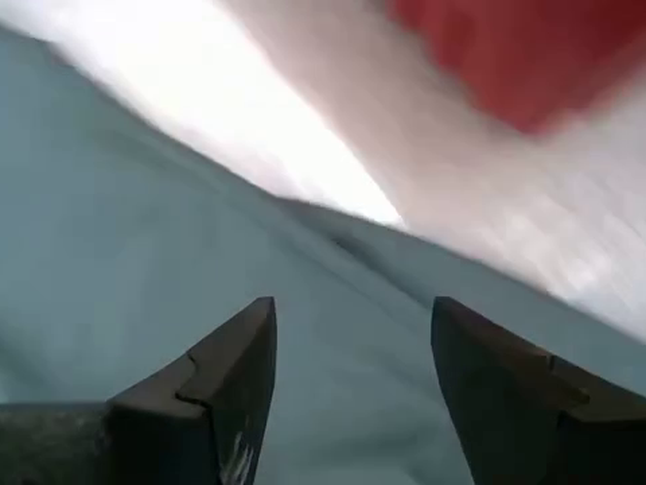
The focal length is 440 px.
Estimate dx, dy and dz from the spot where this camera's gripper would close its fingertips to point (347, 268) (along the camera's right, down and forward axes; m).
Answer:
(0.006, -0.004, 0.141)

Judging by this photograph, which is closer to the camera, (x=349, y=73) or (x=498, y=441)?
(x=498, y=441)

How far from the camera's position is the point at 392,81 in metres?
0.261

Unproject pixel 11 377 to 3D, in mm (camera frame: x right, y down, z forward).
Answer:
(-192, 83, 259)

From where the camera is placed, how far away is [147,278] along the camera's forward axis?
0.254m

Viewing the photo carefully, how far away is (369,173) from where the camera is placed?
0.833 feet

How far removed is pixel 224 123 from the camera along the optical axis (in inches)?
10.57

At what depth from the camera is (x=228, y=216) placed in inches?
10.09

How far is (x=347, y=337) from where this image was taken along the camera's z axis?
249 mm

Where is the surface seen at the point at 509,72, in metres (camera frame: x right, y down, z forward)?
(0.109, -0.100, 0.253)

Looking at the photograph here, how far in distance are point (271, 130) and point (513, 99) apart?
14.4cm

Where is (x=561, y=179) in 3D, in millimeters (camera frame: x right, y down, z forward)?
(135, -35, 246)

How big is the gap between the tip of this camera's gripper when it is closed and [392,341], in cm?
14.7

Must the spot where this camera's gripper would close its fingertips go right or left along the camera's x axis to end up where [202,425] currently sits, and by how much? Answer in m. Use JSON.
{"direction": "left", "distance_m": 0.024}

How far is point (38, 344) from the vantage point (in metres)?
0.259

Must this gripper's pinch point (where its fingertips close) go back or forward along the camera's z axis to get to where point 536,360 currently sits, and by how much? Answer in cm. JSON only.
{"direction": "back", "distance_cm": 3.8}

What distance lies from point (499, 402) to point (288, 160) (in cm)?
21.1

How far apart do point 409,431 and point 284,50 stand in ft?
0.782

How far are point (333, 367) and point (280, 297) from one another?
5.0 cm

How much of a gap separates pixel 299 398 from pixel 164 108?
19.6cm

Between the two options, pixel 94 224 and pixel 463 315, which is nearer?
pixel 463 315

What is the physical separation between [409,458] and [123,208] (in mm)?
223

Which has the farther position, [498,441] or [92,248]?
[92,248]

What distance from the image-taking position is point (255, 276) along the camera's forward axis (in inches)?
10.10

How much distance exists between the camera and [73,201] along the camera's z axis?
0.264 meters
